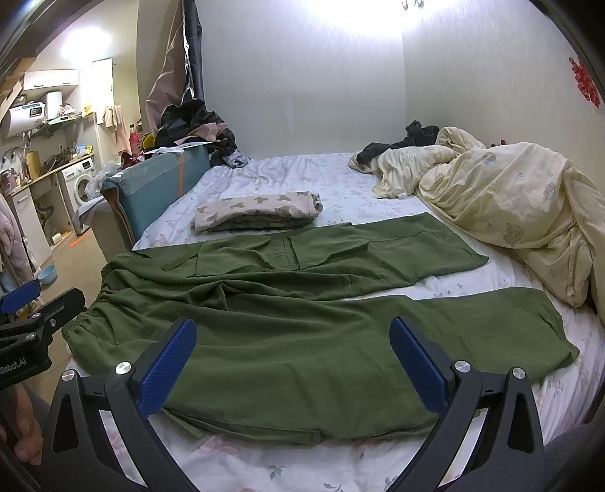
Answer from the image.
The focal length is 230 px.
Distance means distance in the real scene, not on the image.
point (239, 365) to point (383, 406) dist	178 mm
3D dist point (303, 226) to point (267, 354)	388 mm
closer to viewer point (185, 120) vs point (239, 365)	point (239, 365)
